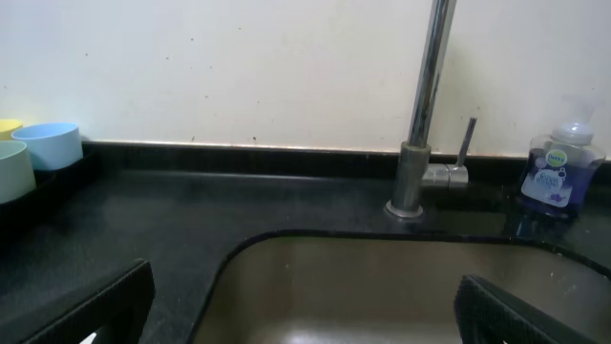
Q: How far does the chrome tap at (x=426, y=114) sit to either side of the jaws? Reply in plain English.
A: Looks like 5.5 inches right.
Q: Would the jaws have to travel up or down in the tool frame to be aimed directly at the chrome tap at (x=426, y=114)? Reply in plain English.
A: You'd move down.
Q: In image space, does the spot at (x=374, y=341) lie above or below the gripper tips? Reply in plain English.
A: The spot at (x=374, y=341) appears below the gripper tips in the photo.
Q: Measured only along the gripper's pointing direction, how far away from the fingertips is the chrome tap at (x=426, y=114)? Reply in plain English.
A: 11.5 inches or so.
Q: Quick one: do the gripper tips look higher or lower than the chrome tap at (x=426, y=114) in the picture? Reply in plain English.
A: The gripper tips are lower in the picture.
